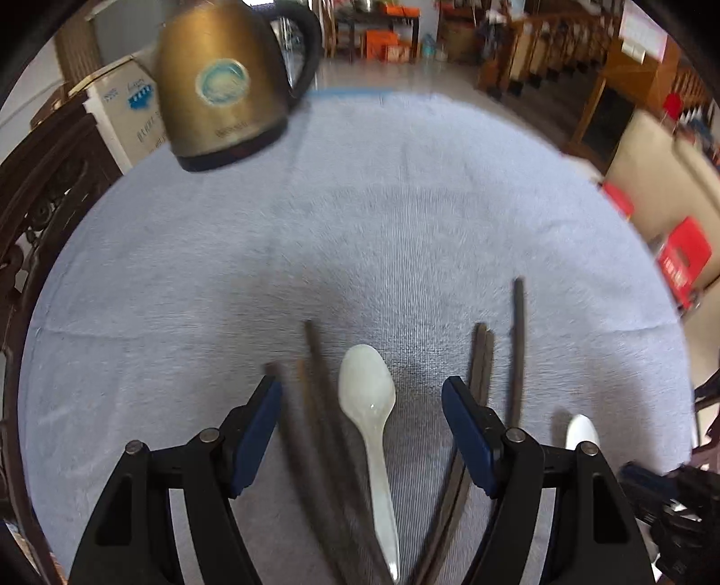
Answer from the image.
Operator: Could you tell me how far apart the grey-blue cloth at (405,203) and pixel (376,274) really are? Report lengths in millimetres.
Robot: About 72 mm.
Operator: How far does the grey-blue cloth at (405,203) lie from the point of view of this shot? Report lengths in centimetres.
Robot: Estimated at 20.0 cm.
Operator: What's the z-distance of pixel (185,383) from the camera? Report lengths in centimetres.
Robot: It's about 13.5 cm away.
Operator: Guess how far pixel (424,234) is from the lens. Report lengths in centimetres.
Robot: The depth is 18.5 cm.
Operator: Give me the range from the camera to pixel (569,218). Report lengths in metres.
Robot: Estimated at 0.207 m.
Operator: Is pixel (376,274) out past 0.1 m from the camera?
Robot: yes
